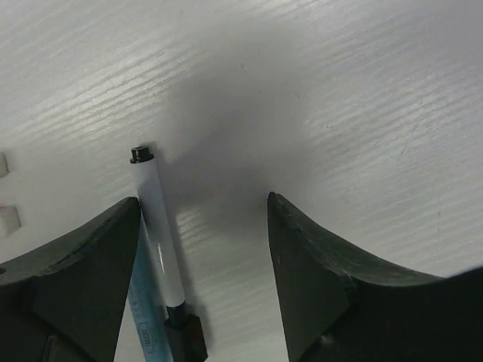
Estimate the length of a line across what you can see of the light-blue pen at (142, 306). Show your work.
Real span ≈ 1.2 cm
Opposite edges: (131, 309), (158, 303)
Span in the image = √((158 - 131)² + (309 - 303)²) = 28 px
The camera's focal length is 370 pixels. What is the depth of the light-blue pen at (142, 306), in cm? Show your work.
Depth = focal length × real span / span in the image = 370 × 1.2 / 28 = 15.9 cm
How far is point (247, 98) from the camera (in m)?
0.138
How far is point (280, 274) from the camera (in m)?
0.119
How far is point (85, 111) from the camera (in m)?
0.145
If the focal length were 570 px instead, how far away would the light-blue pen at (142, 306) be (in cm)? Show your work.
Depth = focal length × real span / span in the image = 570 × 1.2 / 28 = 24.4 cm
